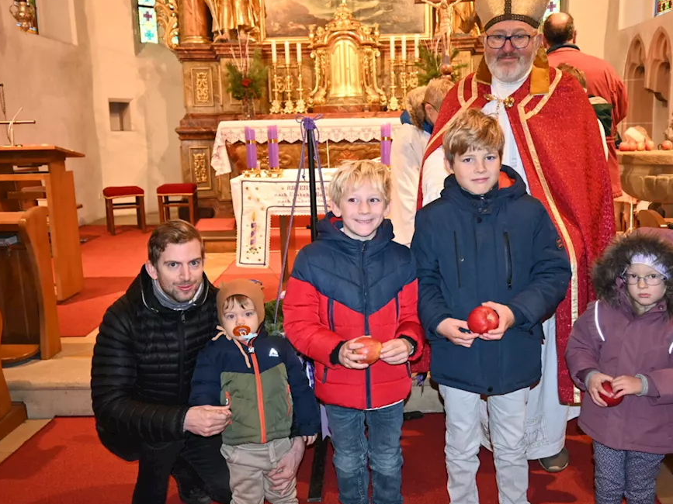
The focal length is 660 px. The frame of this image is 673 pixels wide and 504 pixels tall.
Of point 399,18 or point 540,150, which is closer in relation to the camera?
point 540,150

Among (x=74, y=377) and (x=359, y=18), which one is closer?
(x=74, y=377)

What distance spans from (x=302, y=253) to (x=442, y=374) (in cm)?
68

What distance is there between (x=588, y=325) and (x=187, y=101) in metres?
8.98

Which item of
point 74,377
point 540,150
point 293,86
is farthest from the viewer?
point 293,86

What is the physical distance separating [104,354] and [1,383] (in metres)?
1.57

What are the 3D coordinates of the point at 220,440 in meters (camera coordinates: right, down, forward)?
(-0.48, 0.78, 2.75)

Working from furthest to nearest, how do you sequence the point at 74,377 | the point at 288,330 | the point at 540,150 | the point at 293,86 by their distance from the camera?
the point at 293,86
the point at 74,377
the point at 540,150
the point at 288,330

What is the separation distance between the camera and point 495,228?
2.35 m

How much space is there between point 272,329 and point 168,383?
0.65 metres

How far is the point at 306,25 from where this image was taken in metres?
10.8

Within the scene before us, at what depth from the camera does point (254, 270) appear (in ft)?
21.9

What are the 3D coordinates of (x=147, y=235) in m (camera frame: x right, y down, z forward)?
(-2.56, -0.23, 9.09)

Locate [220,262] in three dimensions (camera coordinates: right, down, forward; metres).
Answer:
(-1.24, 0.11, 7.17)

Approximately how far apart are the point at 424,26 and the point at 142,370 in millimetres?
9138

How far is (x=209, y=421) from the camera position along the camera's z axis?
232cm

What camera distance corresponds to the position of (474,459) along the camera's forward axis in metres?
2.46

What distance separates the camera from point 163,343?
2540mm

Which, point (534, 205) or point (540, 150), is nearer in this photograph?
point (534, 205)

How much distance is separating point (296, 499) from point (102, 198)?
9.44 meters

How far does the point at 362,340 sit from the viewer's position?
86.4 inches

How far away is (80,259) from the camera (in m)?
6.20

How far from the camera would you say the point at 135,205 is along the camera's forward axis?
943cm
